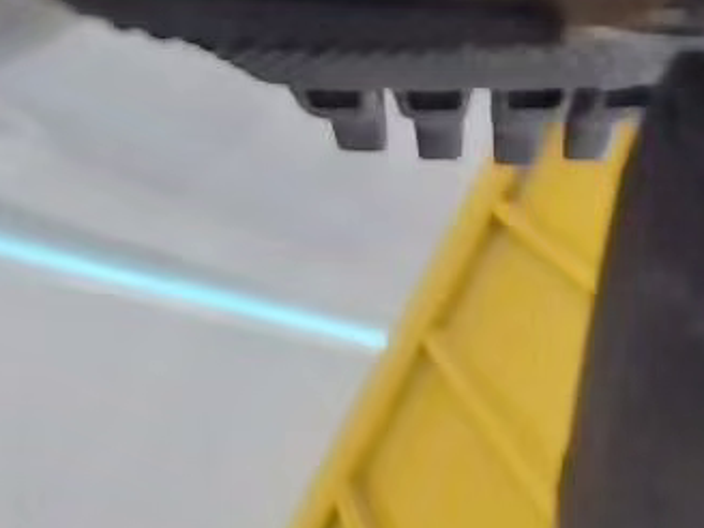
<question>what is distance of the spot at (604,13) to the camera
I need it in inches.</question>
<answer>1.9 in.</answer>
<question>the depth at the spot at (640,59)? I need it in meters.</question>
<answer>0.058 m.</answer>
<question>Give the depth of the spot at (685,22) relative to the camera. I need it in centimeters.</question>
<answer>4.9 cm.</answer>
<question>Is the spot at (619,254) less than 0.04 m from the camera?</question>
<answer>No.</answer>
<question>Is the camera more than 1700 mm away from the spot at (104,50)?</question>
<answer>No.</answer>
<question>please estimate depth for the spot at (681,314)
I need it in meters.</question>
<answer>0.055 m.</answer>
